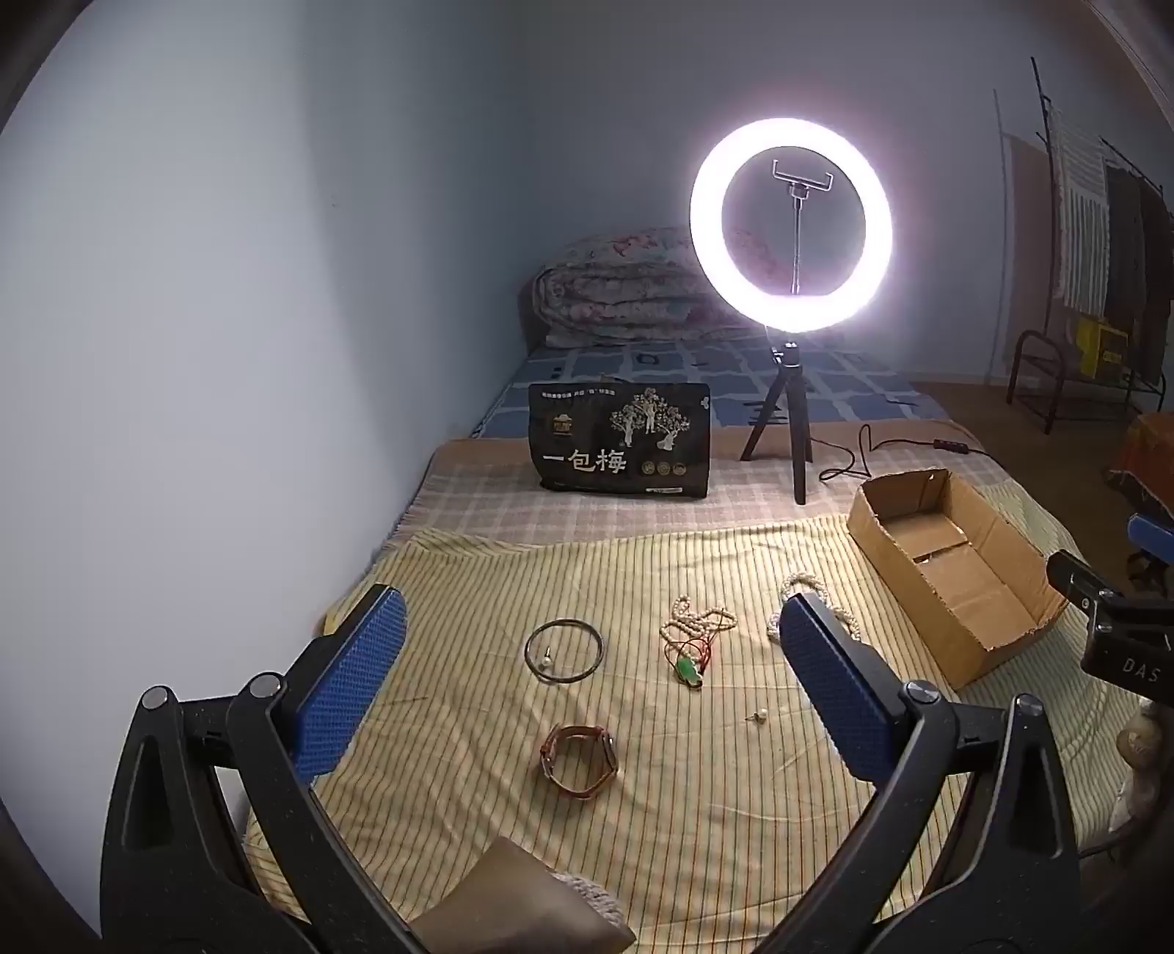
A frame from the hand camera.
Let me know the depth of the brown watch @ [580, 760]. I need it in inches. 11.6 in
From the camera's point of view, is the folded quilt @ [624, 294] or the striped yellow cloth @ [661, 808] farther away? the folded quilt
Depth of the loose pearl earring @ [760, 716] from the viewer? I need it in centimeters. 30.4 cm
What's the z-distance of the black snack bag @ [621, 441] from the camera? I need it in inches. 22.8 in
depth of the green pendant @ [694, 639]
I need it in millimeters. 388 mm
